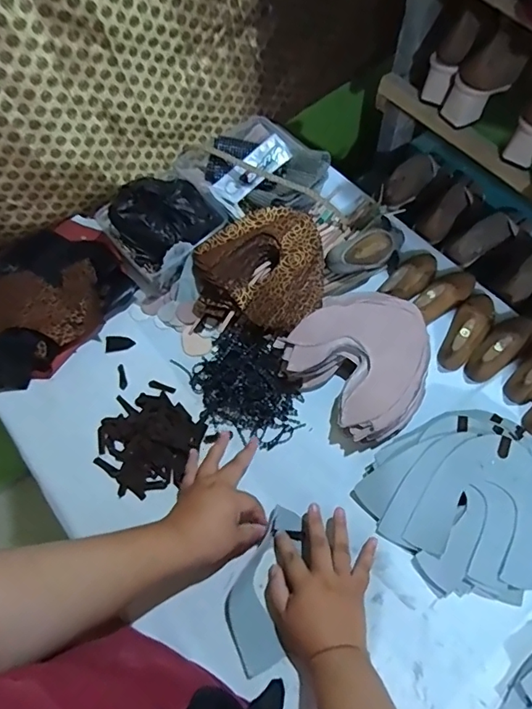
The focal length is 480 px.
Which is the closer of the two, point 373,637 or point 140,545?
point 140,545

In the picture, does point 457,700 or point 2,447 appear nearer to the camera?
point 457,700

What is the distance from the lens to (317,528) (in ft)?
1.833

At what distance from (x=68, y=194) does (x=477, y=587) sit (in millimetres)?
815

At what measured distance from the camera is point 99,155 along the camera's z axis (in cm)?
76.7

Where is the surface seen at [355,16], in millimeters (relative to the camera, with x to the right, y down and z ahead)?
(168, -633, 892)

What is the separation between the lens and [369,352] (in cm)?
64.2

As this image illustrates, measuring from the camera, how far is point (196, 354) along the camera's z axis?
71.4 centimetres

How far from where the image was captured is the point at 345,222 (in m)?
0.791

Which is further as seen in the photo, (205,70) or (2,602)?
(205,70)

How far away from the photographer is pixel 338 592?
1.713 feet

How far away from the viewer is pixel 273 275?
2.241ft

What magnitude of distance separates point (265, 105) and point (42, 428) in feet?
2.317

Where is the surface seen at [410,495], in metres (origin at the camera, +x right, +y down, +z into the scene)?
(0.179, 0.175, 0.591)

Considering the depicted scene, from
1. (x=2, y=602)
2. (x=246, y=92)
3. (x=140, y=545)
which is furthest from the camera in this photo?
(x=246, y=92)

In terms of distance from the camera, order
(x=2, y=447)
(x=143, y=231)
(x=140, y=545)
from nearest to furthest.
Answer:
(x=140, y=545)
(x=143, y=231)
(x=2, y=447)

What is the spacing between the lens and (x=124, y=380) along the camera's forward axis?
689 mm

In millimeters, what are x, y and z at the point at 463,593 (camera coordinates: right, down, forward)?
(231, 279, 557)

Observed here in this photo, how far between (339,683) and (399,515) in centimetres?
20.0

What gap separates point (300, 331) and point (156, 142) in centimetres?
44.2

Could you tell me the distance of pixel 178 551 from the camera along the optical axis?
1.614 feet

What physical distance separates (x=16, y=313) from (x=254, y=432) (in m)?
0.397

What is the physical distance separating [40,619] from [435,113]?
854 mm
